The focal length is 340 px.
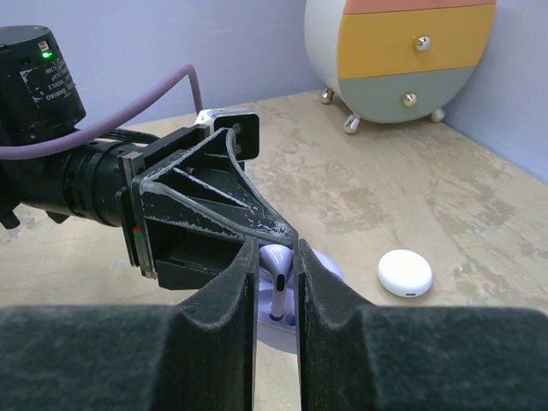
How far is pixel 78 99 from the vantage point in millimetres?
211

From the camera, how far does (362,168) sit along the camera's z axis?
47.1 centimetres

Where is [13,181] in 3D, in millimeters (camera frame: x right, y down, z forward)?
(-181, -19, 226)

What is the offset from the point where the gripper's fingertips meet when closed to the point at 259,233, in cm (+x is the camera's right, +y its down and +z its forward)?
(-0.8, -0.5, 1.4)

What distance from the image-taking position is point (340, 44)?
0.44 meters

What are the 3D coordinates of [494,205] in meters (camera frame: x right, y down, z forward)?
(0.259, -0.005, 0.402)

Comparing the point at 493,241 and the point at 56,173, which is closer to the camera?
the point at 56,173

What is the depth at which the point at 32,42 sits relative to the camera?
0.583ft

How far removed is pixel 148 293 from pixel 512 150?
529mm

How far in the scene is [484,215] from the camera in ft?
1.28

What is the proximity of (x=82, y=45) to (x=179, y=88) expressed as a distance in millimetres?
163

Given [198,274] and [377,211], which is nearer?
[198,274]

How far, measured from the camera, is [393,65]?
46.4 cm

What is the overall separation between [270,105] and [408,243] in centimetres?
39.9

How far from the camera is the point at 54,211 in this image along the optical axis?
23.3 centimetres

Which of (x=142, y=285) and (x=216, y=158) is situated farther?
(x=142, y=285)

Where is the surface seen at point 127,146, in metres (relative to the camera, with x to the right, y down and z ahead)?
(-0.100, -0.041, 0.219)

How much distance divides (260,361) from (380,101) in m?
0.40

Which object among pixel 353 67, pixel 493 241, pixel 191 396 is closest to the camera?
pixel 191 396

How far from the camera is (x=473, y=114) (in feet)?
1.77

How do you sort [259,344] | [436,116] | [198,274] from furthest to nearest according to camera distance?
1. [436,116]
2. [259,344]
3. [198,274]

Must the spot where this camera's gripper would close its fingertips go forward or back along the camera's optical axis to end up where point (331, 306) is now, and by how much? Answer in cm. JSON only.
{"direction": "back", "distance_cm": 7.3}

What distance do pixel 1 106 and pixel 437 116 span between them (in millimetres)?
567

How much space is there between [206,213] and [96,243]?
0.908ft

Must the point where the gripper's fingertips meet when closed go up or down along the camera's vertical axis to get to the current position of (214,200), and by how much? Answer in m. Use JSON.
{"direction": "up", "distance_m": 0.021}

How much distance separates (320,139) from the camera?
0.54 m

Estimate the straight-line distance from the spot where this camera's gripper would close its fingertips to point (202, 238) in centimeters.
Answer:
6.6
